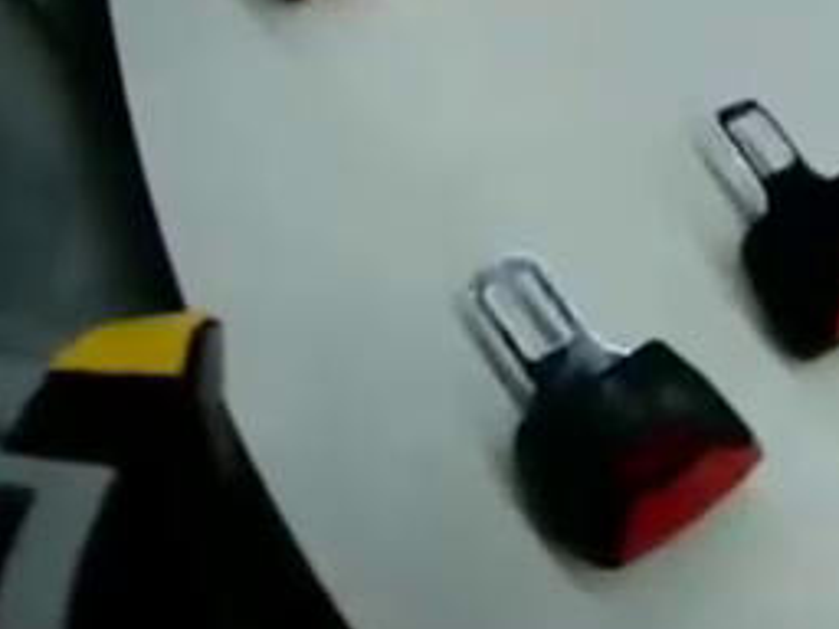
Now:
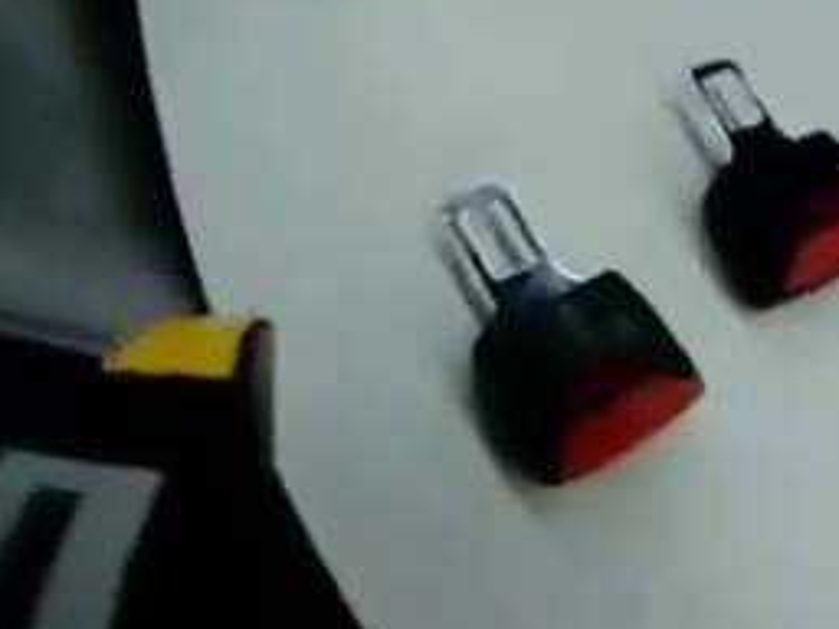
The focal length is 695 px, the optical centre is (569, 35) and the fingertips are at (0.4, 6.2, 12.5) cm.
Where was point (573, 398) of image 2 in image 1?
[627, 477]
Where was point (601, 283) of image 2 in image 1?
[645, 354]
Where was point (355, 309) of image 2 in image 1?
[386, 393]
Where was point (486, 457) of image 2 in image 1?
[539, 543]
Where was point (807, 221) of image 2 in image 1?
out of view
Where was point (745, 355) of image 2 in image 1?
[796, 408]
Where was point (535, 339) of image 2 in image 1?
[580, 418]
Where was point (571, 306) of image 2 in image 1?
[615, 380]
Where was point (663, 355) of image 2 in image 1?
[718, 424]
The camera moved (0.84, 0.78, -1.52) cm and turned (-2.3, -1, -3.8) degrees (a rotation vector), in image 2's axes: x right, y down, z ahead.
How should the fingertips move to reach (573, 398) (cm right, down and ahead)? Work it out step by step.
Same point in image 1: (627, 477)
Lens distortion: too large to triangulate
Depth by eye ~ 15.4 cm
Right of the camera ~ 0.1 cm
Down from the camera ~ 8.9 cm
Offset = (right, down, depth) - fingertips = (0.1, 8.9, 15.4) - (0.4, 6.2, 12.5) = (-0.3, 2.7, 2.9) cm
Is that point where the fingertips would close? no
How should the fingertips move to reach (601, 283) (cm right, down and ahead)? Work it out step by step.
Same point in image 1: (645, 354)
Lens distortion: too large to triangulate
Depth by eye ~ 18.1 cm
Right of the camera ~ 0.9 cm
Down from the camera ~ 6.8 cm
Offset = (right, down, depth) - fingertips = (0.9, 6.8, 18.1) - (0.4, 6.2, 12.5) = (0.5, 0.6, 5.6) cm
Is that point where the fingertips would close? no
